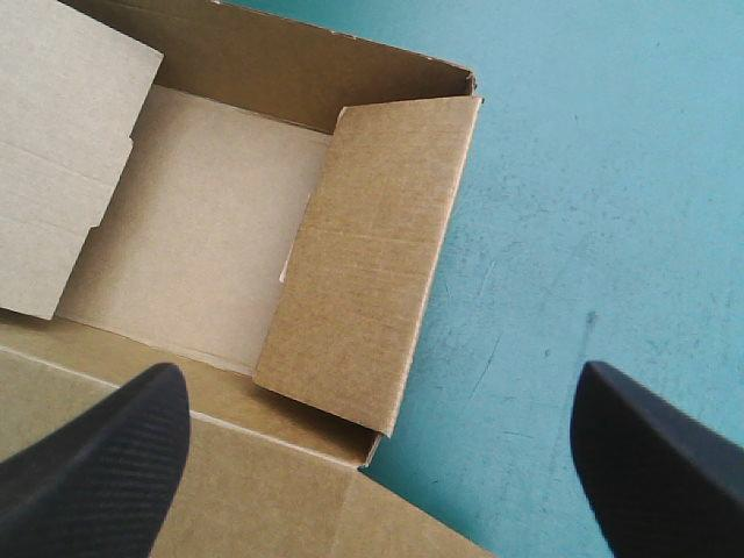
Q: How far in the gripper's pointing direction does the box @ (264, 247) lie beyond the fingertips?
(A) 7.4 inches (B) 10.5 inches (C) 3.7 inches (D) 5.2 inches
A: B
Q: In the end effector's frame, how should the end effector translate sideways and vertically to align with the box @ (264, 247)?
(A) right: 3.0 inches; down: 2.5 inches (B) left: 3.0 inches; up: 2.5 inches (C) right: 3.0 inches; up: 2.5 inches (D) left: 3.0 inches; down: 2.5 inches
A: D
